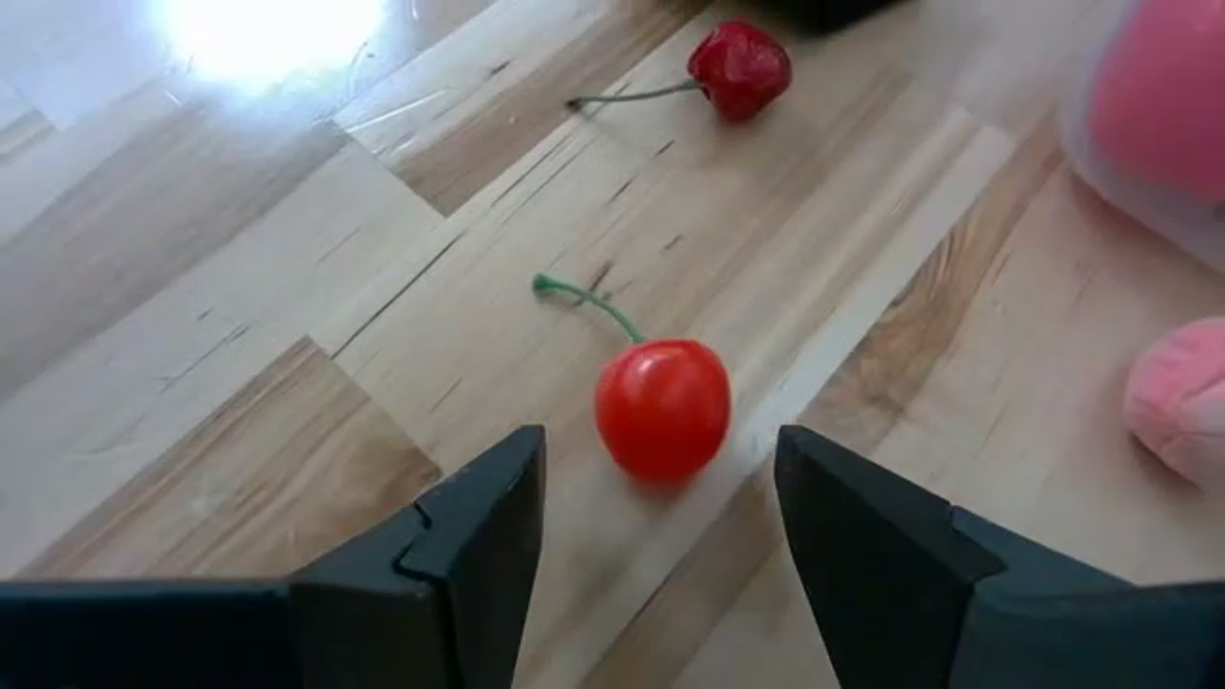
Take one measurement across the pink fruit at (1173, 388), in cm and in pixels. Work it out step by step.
Real size ≈ 2.6 cm
Edge pixels: (1173, 332), (1173, 469)
Size in pixels = 469 − 332 = 137 px
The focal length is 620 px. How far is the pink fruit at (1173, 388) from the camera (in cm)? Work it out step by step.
Distance from the camera = focal length × real size ÷ size in pixels = 620 × 2.6 ÷ 137 = 11.8 cm
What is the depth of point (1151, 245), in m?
0.140
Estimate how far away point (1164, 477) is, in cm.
11.9
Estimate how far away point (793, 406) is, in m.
0.122
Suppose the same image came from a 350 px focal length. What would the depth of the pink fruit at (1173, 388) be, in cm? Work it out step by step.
Distance from the camera = focal length × real size ÷ size in pixels = 350 × 2.6 ÷ 137 = 6.6 cm
